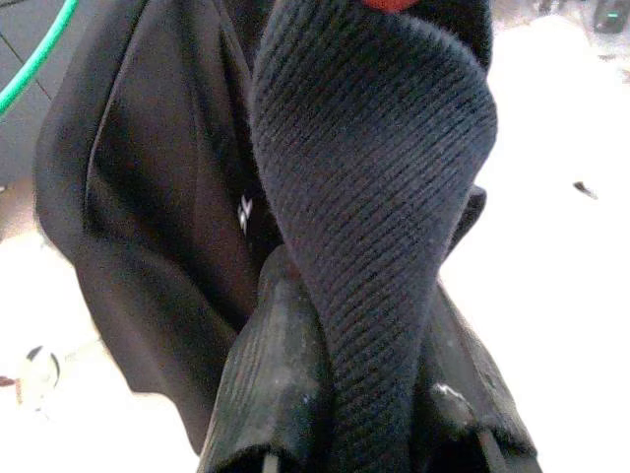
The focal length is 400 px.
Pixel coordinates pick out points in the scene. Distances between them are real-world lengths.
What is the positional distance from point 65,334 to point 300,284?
1.007 meters

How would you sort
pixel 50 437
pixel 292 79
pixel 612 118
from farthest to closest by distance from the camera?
1. pixel 612 118
2. pixel 50 437
3. pixel 292 79

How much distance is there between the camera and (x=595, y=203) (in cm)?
94.8

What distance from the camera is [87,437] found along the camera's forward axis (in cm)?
75.8

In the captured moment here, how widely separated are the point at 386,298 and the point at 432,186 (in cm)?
1.7

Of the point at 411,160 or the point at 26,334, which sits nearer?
the point at 411,160

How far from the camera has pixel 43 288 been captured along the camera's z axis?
95.2 centimetres

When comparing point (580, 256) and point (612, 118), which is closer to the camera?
point (580, 256)

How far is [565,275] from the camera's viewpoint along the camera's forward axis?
852 mm

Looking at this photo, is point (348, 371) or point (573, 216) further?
point (573, 216)

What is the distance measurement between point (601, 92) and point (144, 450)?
1489mm

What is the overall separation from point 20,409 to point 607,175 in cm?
142.4

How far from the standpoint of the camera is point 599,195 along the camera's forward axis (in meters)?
0.958

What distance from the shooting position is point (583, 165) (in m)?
1.018

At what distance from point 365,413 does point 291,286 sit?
2.4 centimetres

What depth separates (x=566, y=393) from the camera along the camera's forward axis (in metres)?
0.712

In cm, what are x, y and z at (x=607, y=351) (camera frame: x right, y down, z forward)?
(55.0, 21.9, 75.2)

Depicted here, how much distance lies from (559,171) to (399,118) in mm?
1141

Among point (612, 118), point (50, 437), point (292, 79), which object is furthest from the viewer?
point (612, 118)

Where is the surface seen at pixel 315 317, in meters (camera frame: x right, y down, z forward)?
(0.000, 0.013, 0.064)

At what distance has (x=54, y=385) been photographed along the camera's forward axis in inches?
32.28

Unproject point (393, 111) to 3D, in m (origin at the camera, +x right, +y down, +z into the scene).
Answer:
(0.011, -0.018, 0.057)

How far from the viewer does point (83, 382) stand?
817 millimetres
